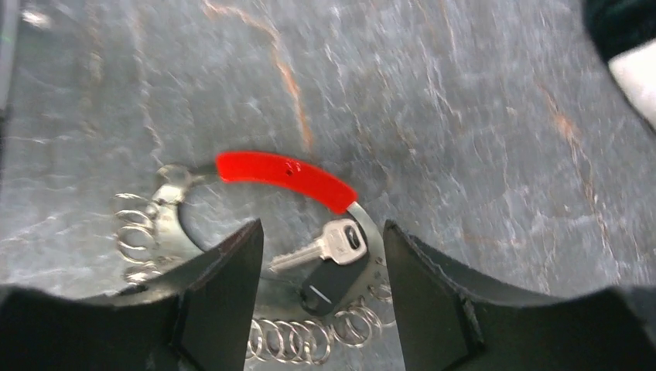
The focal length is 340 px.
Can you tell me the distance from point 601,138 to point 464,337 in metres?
0.226

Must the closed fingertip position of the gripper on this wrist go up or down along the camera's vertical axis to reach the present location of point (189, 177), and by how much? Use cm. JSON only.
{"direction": "up", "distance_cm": 2.2}

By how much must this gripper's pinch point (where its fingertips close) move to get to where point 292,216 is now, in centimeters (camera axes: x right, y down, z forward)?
(-1.8, 0.0, 4.3)

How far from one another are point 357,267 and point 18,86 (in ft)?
0.703

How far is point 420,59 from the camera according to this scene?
0.689ft

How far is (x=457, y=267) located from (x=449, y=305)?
2.1cm

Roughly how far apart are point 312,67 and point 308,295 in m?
0.134

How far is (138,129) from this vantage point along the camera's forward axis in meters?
0.189

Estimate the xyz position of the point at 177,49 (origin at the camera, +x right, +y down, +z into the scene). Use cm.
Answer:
(-8.7, -8.1, 19.5)

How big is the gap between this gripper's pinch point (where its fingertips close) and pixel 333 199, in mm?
46

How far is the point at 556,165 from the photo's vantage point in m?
0.213

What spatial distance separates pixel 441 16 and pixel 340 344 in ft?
0.693

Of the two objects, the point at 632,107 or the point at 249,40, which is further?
the point at 632,107

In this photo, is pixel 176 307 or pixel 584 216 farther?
pixel 584 216

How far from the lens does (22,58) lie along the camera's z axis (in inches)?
7.33

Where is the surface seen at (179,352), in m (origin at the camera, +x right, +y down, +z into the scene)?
(-0.029, 0.033, 0.066)

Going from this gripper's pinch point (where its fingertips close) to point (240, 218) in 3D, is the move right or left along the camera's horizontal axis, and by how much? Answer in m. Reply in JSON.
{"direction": "left", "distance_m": 0.047}

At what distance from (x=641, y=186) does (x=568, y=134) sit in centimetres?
5.9

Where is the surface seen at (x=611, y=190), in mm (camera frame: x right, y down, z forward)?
(185, 3, 215)

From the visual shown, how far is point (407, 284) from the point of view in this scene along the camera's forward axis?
0.107 meters

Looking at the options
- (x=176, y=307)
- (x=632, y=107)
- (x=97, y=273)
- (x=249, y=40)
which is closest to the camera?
(x=176, y=307)

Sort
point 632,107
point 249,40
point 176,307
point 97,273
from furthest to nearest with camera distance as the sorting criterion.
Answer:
1. point 632,107
2. point 249,40
3. point 97,273
4. point 176,307

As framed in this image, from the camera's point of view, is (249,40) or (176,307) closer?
(176,307)

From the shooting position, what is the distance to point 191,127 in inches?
7.55

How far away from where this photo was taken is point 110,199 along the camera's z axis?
0.184 metres

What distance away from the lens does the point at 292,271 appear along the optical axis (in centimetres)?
19.0

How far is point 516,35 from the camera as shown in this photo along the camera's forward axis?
21.9cm
